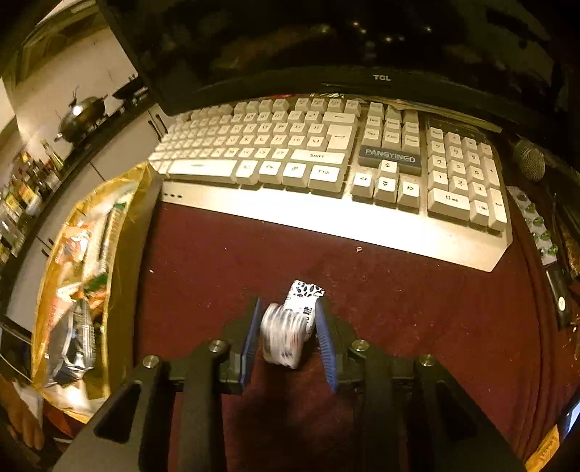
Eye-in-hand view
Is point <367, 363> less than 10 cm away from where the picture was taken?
yes
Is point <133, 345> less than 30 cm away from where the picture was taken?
yes
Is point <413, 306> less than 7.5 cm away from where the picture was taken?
no
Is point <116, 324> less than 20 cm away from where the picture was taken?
yes
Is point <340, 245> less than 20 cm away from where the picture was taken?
yes
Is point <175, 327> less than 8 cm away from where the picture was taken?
no
